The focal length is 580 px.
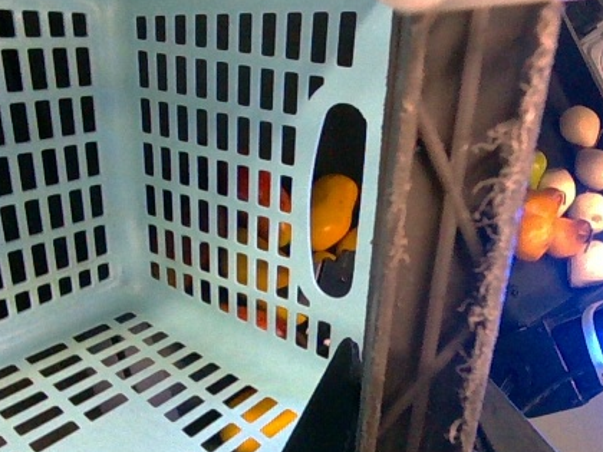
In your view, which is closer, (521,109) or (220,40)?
(521,109)

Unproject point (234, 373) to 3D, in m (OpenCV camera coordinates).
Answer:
(-0.039, 0.087, 0.338)

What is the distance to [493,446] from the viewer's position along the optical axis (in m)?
0.07

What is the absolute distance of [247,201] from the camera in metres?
0.32

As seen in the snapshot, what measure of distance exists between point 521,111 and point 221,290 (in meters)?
0.31

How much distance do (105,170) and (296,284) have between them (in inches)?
5.70

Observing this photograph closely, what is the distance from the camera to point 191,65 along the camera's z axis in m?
0.31

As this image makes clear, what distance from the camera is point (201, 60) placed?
30.7cm

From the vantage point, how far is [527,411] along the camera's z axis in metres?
0.36

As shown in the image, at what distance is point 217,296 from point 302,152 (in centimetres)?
12.0

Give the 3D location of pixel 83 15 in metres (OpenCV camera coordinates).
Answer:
(-0.120, -0.116, 0.327)

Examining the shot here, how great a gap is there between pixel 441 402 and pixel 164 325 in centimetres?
33.3

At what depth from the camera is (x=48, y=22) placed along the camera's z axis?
31.5cm

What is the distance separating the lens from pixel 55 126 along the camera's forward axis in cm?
33.3

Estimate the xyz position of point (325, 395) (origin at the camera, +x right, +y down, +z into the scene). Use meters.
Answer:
(0.003, 0.023, 0.078)

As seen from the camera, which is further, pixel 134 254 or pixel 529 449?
pixel 134 254

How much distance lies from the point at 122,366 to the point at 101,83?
16.6 centimetres

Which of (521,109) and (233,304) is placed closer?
(521,109)

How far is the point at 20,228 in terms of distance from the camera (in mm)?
335

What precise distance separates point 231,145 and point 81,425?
16.5cm

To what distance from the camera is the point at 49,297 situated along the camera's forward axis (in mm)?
359
